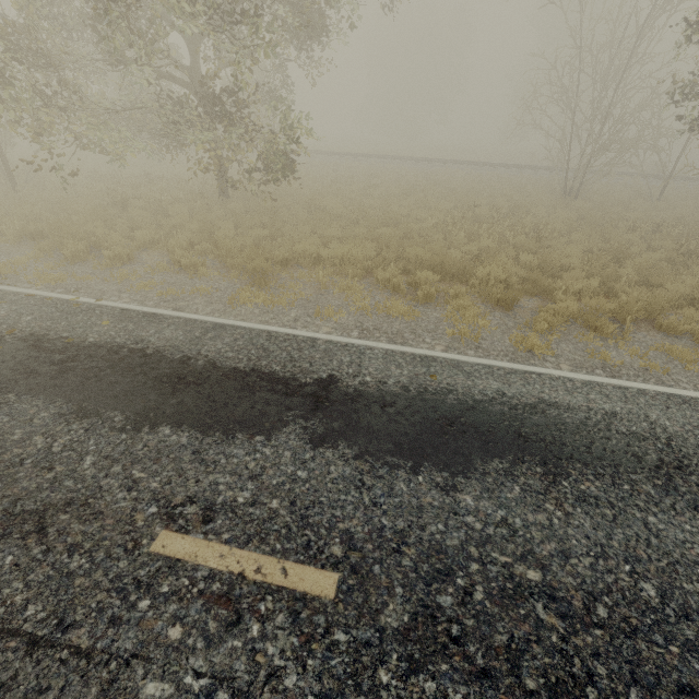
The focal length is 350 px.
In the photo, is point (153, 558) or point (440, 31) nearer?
point (153, 558)

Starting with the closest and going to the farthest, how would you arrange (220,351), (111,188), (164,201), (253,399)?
(253,399) < (220,351) < (164,201) < (111,188)

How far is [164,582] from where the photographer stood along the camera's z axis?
8.46 feet

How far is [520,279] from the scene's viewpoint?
9461 millimetres

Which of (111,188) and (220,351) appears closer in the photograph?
(220,351)

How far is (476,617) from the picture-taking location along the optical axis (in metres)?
2.49

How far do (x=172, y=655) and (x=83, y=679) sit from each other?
497 mm

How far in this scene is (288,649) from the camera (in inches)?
90.4

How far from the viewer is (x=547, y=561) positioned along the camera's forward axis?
285cm

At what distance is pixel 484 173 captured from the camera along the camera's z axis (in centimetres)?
2575

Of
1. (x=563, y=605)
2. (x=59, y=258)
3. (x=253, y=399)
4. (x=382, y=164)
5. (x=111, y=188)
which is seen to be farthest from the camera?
(x=382, y=164)

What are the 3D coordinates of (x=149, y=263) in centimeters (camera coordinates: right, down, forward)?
(-487, -209, 850)

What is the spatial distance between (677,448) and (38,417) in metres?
7.22

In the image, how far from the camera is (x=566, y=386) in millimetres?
4984

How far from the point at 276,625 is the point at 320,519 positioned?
81cm

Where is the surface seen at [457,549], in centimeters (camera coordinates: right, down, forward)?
(89, 166, 289)

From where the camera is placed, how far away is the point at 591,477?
3.58 m

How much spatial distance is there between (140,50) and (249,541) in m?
10.8

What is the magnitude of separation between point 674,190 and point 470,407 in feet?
96.5

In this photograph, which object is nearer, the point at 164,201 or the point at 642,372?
the point at 642,372

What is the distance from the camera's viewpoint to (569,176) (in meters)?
25.9

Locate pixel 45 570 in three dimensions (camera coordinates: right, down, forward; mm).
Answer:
(-2268, 1649, 2605)
